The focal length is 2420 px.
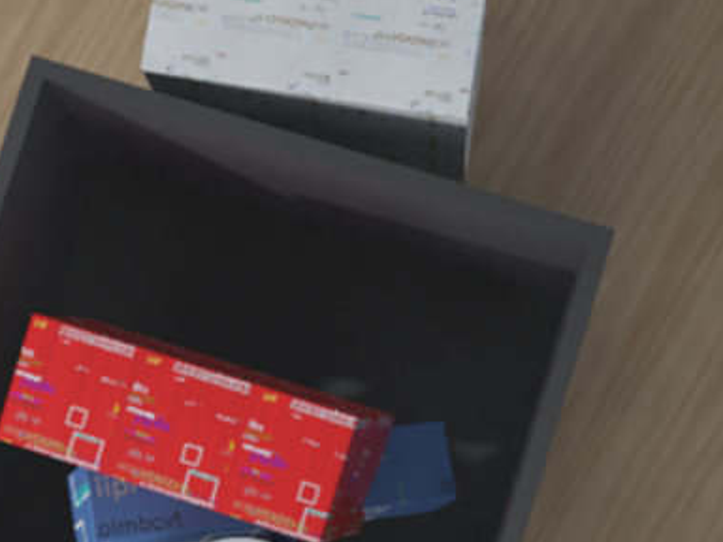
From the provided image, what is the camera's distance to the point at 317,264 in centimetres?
139.8

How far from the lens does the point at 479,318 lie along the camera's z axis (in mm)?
1391

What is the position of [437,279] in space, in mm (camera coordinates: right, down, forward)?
(44, 5, 1395)

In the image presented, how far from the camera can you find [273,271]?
1.398m

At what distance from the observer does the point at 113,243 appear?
1.403m

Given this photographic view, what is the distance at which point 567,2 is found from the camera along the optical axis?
55.80 inches

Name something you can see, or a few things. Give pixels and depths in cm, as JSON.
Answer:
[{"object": "box", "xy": [321, 55], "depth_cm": 120.0}]

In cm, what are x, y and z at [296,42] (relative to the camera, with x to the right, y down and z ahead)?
(-3.2, -11.3, 120.1)

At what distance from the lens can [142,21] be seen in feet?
4.671

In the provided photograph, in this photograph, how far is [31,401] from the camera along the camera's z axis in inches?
46.94

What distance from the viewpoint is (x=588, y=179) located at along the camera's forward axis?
1403 millimetres
